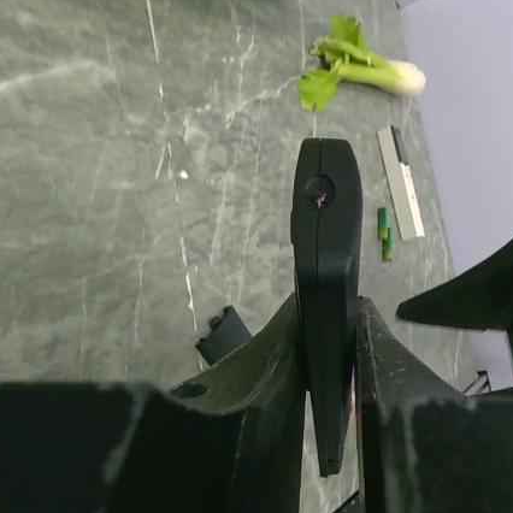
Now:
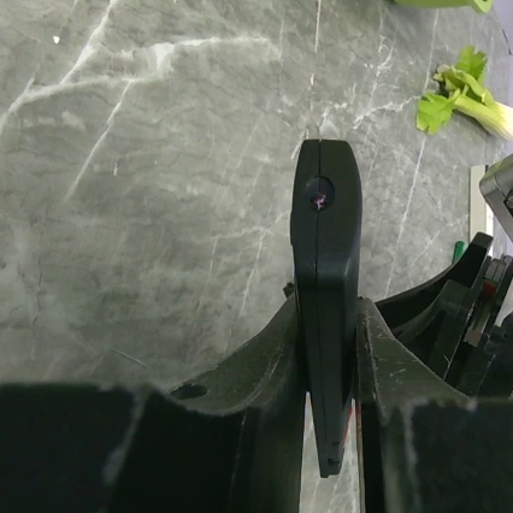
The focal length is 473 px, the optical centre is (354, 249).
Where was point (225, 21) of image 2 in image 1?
[32, 55]
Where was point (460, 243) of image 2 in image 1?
[382, 209]
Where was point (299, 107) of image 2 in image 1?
[152, 123]
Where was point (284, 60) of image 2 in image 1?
[121, 79]
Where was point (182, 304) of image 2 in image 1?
[58, 356]
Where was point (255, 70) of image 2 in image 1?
[86, 98]
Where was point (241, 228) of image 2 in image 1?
[112, 262]
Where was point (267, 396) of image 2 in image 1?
on the gripper
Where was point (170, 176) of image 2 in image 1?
[6, 232]
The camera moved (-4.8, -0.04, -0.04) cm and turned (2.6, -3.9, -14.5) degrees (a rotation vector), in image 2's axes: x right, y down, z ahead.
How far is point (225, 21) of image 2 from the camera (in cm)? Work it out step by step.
Match in image 1: (32, 55)
Lens distortion: small
With the camera's turn undone = (32, 55) rotated by (-2.6, 3.9, 14.5) degrees = (134, 21)
Shift in x = 134 - 225 = -91 px
Pixels from centre = 134 - 354 = -220 px
Depth = (focal length * move right - pixels from centre * move ahead) / shift = (473 * (-4.8) - (-220) * (-0.04)) / (-91) = (-2270.4 - 8.8) / (-91) = -2279.2 / (-91) = 25.0 cm
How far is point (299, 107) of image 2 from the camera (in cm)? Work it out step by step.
Match in image 1: (152, 123)
Lens distortion: small
With the camera's turn undone = (152, 123) rotated by (-2.6, 3.9, 14.5) degrees = (225, 107)
Shift in x = 225 - 299 = -74 px
Pixels from centre = 225 - 354 = -129 px
Depth = (focal length * move right - pixels from centre * move ahead) / shift = (473 * (-4.8) - (-129) * (-0.04)) / (-74) = (-2270.4 - 5.16) / (-74) = -2275.56 / (-74) = 30.8 cm
